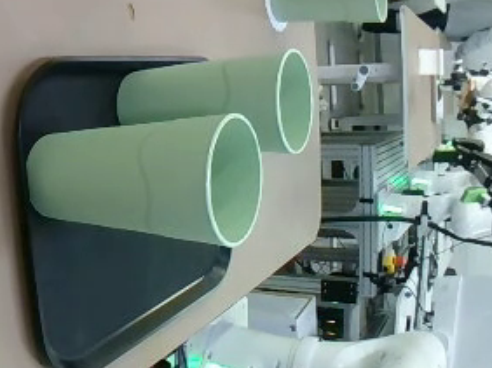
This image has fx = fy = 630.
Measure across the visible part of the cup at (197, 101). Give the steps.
True size ≈ 17.1 cm
Edge pixels: (117, 101), (313, 101)
Size in the image = 313 - 117 = 196 px
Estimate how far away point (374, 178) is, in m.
2.561
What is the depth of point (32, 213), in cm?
46.8
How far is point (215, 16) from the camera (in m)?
0.717
